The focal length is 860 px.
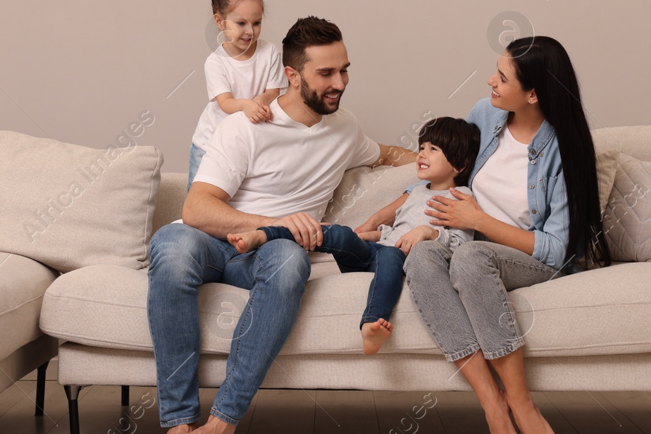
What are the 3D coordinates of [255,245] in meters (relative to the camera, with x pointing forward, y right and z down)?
(2.21, -0.18, 0.07)

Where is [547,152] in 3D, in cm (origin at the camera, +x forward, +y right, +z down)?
(228, 60, -17)

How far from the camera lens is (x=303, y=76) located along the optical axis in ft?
7.84

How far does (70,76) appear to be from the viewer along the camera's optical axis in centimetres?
324

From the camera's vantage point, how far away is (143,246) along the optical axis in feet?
8.50

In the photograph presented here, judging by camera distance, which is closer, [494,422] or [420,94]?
[494,422]

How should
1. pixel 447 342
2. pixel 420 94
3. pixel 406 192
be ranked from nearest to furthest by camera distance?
pixel 447 342 → pixel 406 192 → pixel 420 94

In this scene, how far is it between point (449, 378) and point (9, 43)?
83.2 inches

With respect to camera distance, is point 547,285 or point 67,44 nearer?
point 547,285

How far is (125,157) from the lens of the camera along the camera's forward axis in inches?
102

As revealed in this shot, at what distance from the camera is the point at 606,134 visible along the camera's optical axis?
2.69 metres

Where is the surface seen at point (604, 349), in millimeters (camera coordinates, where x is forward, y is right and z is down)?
(2087, 686, 326)

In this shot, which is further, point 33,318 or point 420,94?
point 420,94

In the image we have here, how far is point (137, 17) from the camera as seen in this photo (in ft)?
10.5

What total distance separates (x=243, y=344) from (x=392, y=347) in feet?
1.21

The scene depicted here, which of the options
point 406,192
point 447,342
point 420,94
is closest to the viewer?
point 447,342

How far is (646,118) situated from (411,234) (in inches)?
55.0

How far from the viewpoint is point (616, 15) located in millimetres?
3129

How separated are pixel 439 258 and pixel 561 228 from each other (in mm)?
364

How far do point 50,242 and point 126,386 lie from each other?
1.68 feet

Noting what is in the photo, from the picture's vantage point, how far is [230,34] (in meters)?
2.59

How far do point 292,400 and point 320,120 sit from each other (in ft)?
3.11

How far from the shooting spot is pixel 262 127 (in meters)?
2.43
